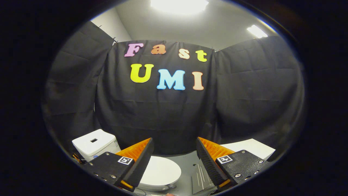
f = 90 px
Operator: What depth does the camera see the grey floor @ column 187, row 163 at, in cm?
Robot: 89.4
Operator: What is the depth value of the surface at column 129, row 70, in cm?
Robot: 106.5
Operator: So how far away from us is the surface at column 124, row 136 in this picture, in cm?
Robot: 95.2
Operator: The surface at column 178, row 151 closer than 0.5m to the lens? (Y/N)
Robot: N
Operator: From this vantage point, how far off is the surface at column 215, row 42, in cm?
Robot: 158.9
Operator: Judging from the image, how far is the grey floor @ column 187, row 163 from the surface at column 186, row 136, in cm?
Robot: 45.8
